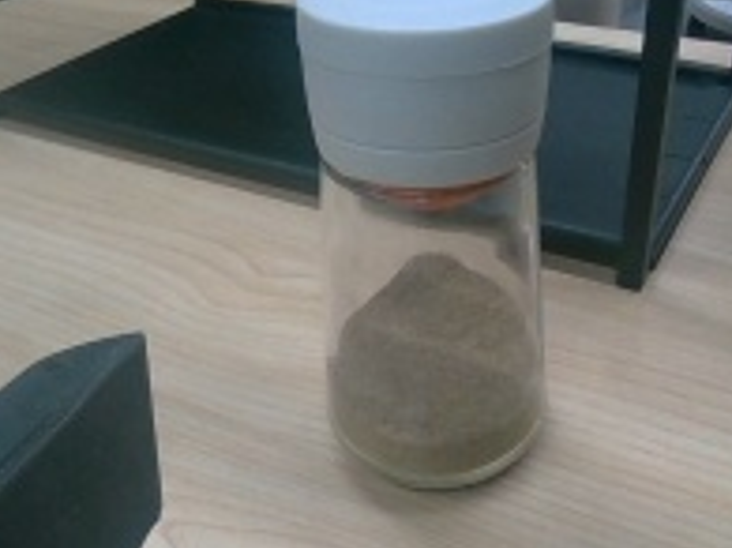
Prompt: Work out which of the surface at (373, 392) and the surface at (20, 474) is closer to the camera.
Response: surface at (20, 474)

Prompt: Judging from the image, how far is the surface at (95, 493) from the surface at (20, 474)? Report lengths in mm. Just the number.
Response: 14

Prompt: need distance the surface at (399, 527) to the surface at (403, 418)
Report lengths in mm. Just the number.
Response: 32

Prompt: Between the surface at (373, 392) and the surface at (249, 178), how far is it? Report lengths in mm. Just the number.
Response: 219

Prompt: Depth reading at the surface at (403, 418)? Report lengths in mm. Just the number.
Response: 234

